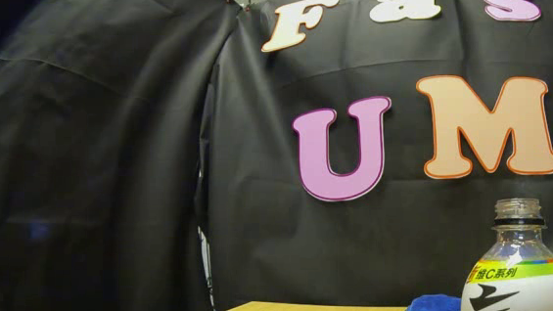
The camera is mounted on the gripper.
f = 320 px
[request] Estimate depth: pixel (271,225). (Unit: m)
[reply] 0.829 metres
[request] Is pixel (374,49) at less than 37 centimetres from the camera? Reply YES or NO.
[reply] NO
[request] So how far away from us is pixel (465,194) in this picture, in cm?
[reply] 62.2 centimetres
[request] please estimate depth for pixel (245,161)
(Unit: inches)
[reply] 36.5 inches
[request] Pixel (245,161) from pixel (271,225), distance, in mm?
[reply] 228 millimetres
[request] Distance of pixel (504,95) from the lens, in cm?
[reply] 65.2 centimetres
